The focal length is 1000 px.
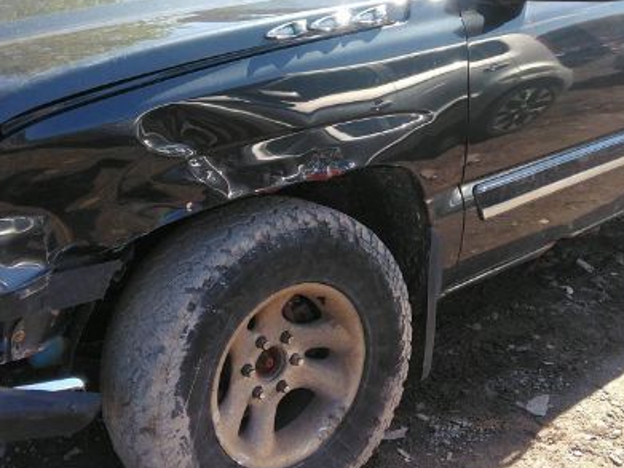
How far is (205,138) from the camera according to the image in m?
2.17

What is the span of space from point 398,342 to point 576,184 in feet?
3.06

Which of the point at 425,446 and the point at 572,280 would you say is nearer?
the point at 425,446

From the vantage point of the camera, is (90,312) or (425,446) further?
(425,446)

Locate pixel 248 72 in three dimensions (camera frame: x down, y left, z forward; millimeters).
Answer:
(-363, 144, 2226)

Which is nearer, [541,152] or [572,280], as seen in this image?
[541,152]

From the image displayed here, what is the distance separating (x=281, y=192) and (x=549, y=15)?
3.27ft

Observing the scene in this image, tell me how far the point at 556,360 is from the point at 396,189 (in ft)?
4.14

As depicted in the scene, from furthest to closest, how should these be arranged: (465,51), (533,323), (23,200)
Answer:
(533,323)
(465,51)
(23,200)

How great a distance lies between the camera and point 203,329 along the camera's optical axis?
225 cm

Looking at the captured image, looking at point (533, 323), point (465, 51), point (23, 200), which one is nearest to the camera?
point (23, 200)

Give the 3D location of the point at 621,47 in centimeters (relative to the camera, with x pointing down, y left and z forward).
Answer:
(-60, -99, 317)

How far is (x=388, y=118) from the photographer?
8.24 feet

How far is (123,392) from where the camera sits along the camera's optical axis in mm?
2246

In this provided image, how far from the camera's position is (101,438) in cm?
298

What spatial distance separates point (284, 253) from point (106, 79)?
609 mm

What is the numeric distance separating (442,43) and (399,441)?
1.24 m

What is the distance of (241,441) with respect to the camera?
2.57 metres

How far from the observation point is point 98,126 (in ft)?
6.57

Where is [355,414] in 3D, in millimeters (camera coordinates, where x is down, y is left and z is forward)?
(485, -116, 2740)

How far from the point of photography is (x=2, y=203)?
194 cm

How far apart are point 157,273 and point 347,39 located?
74cm

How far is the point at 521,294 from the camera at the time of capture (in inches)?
163
